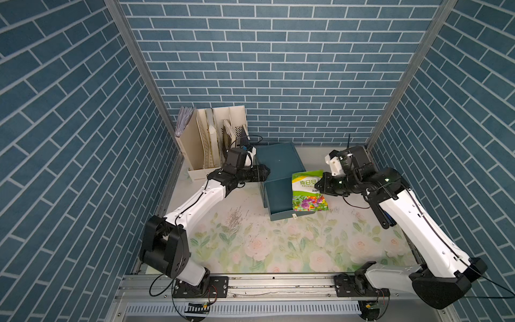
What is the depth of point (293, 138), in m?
1.24
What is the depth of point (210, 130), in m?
0.94
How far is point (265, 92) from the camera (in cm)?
100.2
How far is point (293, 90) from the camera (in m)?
0.98
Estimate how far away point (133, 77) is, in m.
0.84
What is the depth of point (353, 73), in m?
0.92
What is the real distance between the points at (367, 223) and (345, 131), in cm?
54.6
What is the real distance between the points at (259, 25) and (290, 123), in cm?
50.0
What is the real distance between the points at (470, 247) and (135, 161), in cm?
128.2
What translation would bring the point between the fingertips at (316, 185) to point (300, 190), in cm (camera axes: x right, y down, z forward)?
-5.9, 2.0, 0.3
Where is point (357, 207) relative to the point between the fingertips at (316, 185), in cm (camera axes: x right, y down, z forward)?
8.4, 5.0, -14.4
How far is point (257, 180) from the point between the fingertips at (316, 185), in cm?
21.6
